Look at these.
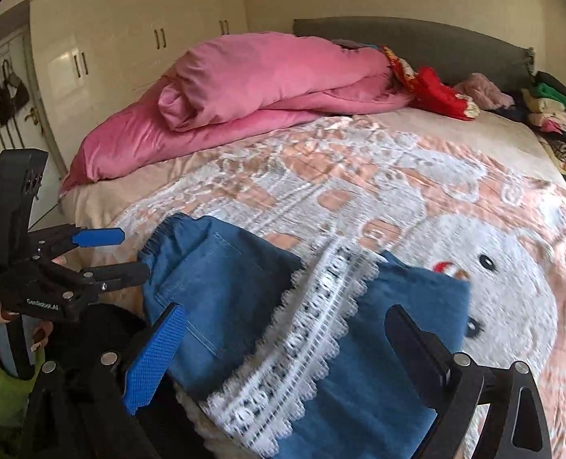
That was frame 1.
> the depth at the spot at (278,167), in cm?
About 43.7 centimetres
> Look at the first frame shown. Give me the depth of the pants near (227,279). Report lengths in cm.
About 25.0 centimetres
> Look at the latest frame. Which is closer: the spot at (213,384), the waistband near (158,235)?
The spot at (213,384)
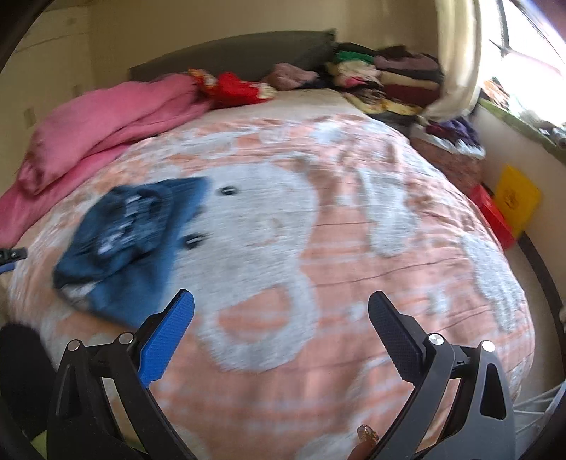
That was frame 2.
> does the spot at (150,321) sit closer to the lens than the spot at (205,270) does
Yes
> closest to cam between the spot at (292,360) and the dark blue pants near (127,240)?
The spot at (292,360)
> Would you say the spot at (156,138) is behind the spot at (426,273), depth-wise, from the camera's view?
Yes
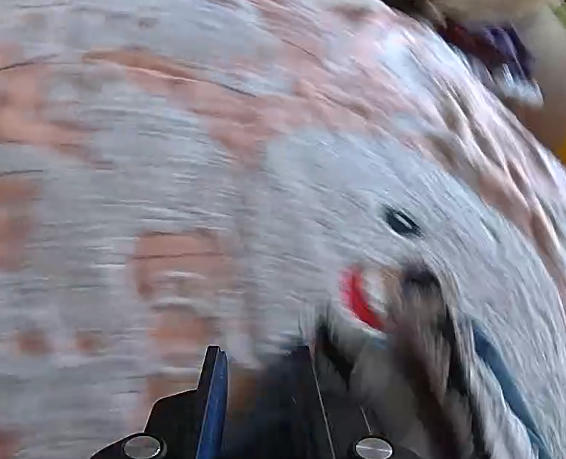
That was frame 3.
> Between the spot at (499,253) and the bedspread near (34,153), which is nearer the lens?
The bedspread near (34,153)
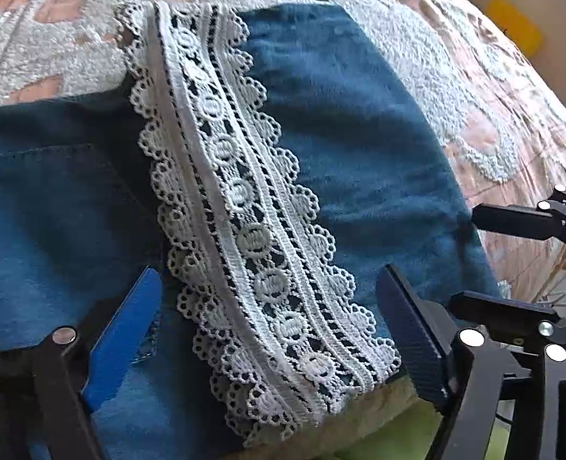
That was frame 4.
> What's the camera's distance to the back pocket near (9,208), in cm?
About 10.4 centimetres
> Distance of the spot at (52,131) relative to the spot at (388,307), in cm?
About 15.8 centimetres
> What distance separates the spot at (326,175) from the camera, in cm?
About 15.2 centimetres
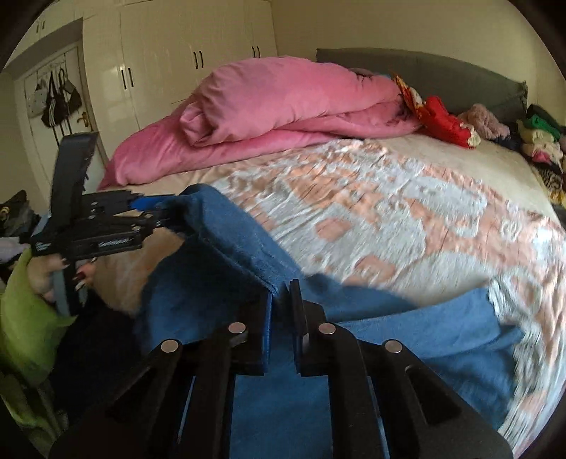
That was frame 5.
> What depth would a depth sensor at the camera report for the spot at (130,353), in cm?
About 17.8 centimetres
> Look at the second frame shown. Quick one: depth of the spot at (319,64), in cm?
About 146.9 centimetres
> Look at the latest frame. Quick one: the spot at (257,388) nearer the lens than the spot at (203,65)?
Yes
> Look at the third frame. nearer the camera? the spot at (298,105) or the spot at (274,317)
The spot at (274,317)
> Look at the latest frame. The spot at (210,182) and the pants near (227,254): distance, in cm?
About 40.3 centimetres
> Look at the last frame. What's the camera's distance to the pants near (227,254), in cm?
About 14.0 centimetres
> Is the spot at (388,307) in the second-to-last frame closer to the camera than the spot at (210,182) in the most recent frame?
Yes
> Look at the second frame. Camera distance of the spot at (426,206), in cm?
About 25.6 centimetres
